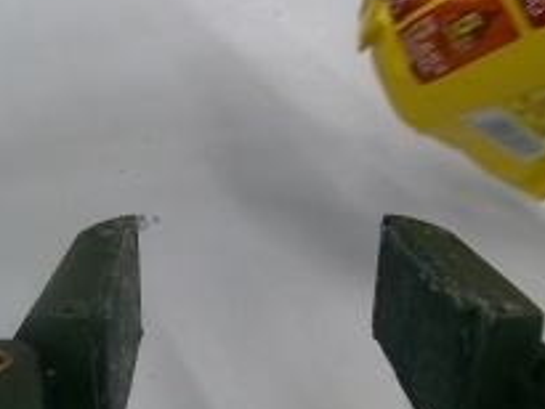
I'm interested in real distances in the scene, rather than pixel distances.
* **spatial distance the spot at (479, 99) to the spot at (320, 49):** 149 millimetres
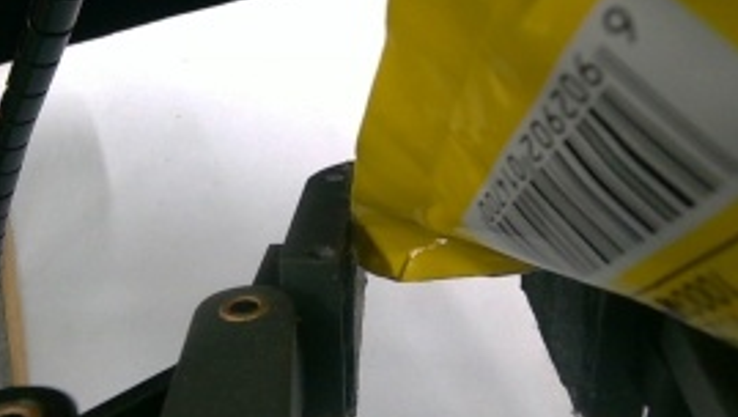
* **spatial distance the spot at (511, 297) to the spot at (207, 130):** 170 millimetres
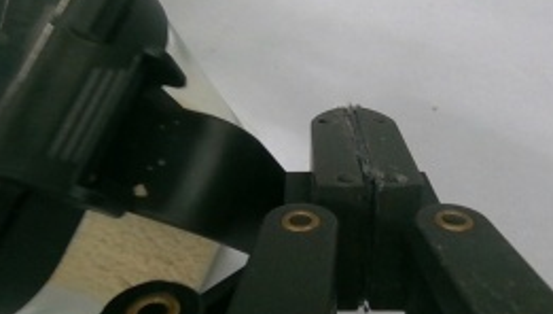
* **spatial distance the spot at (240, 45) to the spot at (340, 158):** 101 millimetres
